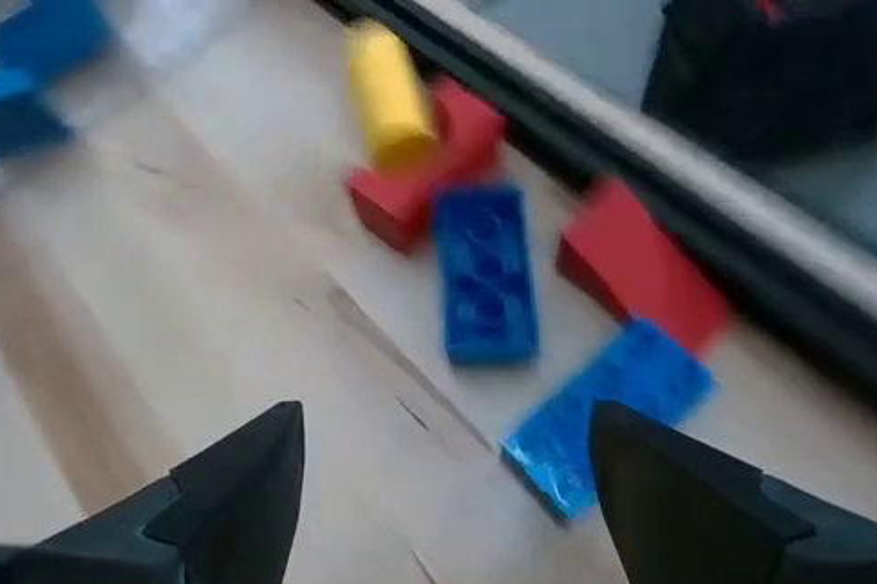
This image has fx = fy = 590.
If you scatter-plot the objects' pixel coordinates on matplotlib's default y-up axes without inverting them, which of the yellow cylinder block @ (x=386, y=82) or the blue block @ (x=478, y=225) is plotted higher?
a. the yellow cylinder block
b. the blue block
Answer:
b
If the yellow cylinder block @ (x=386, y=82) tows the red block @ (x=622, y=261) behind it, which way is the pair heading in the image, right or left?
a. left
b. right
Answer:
a
